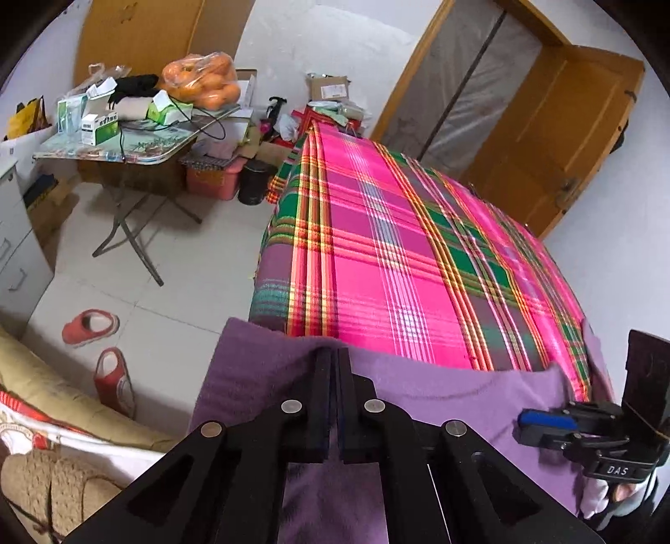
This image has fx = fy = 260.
* **more distant of the purple garment @ (x=452, y=398) / the plaid bed @ (x=398, y=268):** plaid bed
* **depth at pixel (x=445, y=203) (cm):** 38.0
* **pixel (x=221, y=347) depth estimate (cm):** 10.9
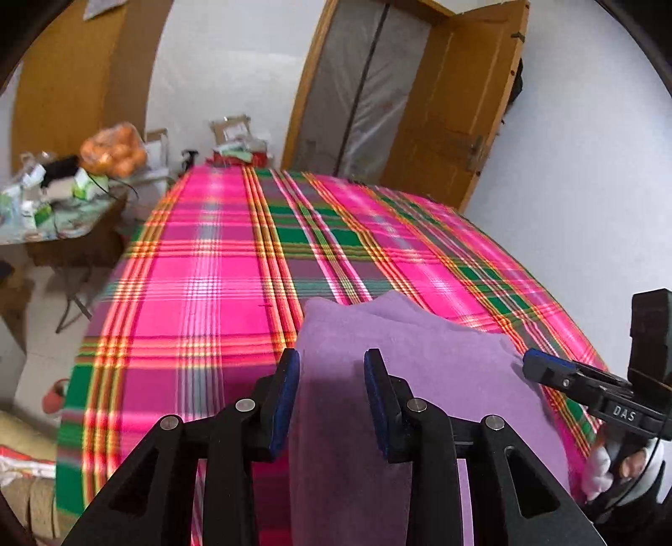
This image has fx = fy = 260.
* **more distant of pixel (x=255, y=137) / the purple cloth @ (x=420, y=378):** pixel (x=255, y=137)
* **depth at pixel (x=164, y=218) (cm):** 28.1
* **pixel (x=310, y=265) depth estimate (cm):** 28.2
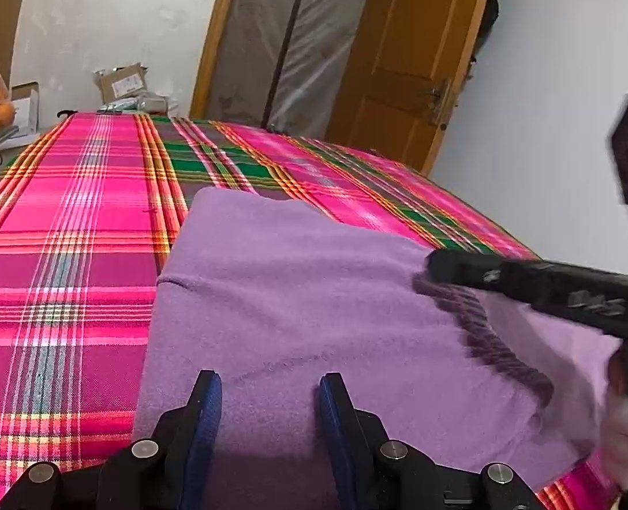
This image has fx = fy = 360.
* **more distant of the open wooden door @ (x=415, y=37) / the purple knit garment @ (x=305, y=297):** open wooden door
* **depth at pixel (x=77, y=330) (cm):** 13.1
* **pixel (x=113, y=98) depth estimate (cm):** 124.8
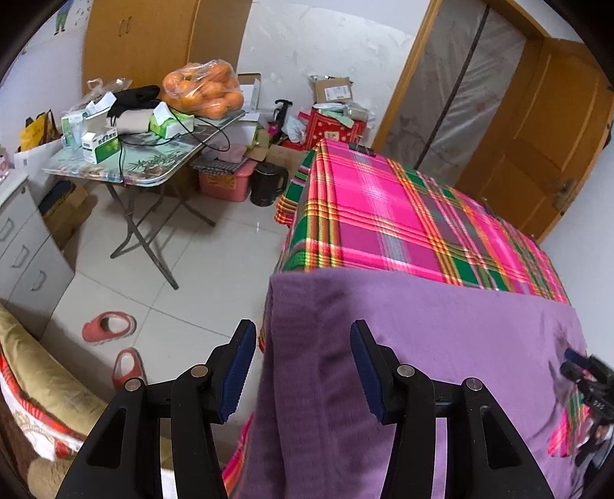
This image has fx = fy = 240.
* **more distant of the bed @ (x=383, y=214) / the red box @ (x=334, y=128):** red box
* **depth at the folding table @ (x=126, y=172) (cm):** 38.9
* **pixel (x=329, y=110) depth estimate (cm):** 102.8
